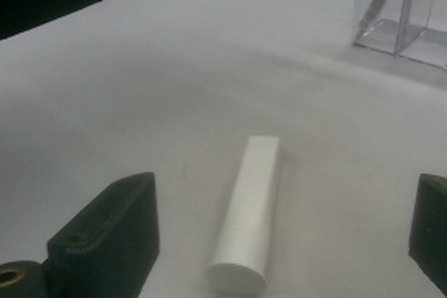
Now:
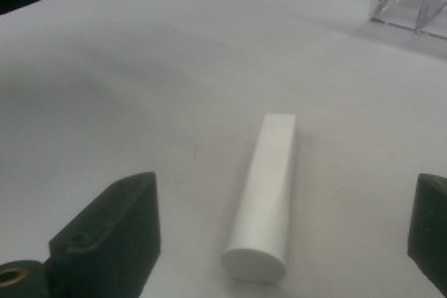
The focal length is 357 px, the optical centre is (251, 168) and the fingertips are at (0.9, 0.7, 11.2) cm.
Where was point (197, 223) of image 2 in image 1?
[184, 239]
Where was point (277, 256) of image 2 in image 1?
[258, 270]
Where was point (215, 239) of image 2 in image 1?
[200, 255]
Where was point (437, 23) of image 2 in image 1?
[415, 48]
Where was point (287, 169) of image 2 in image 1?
[269, 188]
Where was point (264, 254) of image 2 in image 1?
[246, 269]
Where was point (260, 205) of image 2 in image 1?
[243, 223]
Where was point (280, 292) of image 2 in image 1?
out of view
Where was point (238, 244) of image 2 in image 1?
[221, 259]
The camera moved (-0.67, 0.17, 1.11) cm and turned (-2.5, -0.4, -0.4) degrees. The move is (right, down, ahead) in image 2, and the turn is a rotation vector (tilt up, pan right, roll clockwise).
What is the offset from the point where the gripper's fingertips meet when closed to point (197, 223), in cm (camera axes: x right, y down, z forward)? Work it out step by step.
Match in image 1: (184, 239)
Lens distortion: small
Corrected for the turn = (184, 239) rotated by (2.5, 0.4, 0.4) degrees = (187, 222)
Parallax in x = 187 − 197 = -10 px
Pixels from centre = 187 − 251 = -64 px
Depth = (focal length × move right − pixels from centre × move ahead) / parallax = (357 × (-0.67) − (-64) × 1.11) / (-10) = (-239.19 − (-71.04)) / (-10) = -168.15 / (-10) = 16.8 cm
Right of the camera = (x − centre x) × depth / focal length = (197 − 251) × 16.8 / 357 = -2.5 cm
Down from the camera = (y − centre y) × depth / focal length = (223 − 168) × 16.8 / 357 = 2.6 cm
Offset = (right, down, depth) − fingertips = (-2.5, 2.6, 16.8) − (0.9, 0.7, 11.2) = (-3.4, 1.9, 5.6) cm
Between the fingers? no
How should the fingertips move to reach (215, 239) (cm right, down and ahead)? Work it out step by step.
Match in image 1: (200, 255)
Lens distortion: small, but the shift is too small to rely on once the turn is undone
Estimated depth ≈ 16.9 cm
Right of the camera = (x − centre x) × depth / focal length = (215 − 251) × 16.9 / 357 = -1.7 cm
Down from the camera = (y − centre y) × depth / focal length = (239 − 168) × 16.9 / 357 = 3.4 cm
Offset = (right, down, depth) − fingertips = (-1.7, 3.4, 16.9) − (0.9, 0.7, 11.2) = (-2.6, 2.7, 5.7) cm
Between the fingers? no
